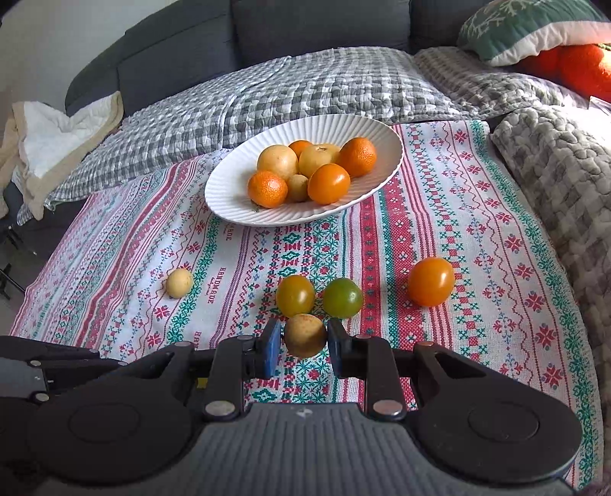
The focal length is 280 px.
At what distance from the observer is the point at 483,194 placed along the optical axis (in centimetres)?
23.3

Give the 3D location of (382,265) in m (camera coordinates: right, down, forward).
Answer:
(0.062, 0.005, 0.217)

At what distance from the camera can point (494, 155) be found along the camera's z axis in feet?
0.872

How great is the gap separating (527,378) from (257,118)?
1.509 feet

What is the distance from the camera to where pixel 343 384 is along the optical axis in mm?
162

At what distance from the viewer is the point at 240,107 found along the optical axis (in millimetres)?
423

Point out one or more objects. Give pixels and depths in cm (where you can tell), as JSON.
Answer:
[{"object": "green cushion", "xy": [535, 27]}, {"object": "tan round fruit", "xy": [305, 335], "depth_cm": 12.8}, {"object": "orange tomato", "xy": [430, 281], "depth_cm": 16.9}, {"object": "small pale yellow fruit", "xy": [179, 282], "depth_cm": 24.3}, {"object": "embroidered cloth", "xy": [477, 228], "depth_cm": 20.4}, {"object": "knitted grey blanket", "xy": [553, 160]}]

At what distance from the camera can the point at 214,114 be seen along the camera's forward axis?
42.4 cm

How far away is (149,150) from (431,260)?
1.712ft

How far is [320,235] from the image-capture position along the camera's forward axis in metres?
0.247

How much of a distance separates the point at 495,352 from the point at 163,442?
18.2cm

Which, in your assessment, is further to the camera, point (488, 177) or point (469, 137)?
point (469, 137)

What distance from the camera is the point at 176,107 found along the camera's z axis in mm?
546

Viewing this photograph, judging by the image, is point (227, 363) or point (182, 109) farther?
point (182, 109)

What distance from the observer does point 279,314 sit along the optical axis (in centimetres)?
21.1

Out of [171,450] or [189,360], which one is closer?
[171,450]

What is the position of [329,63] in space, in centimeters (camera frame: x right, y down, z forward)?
(6.2, -46.1, 55.5)
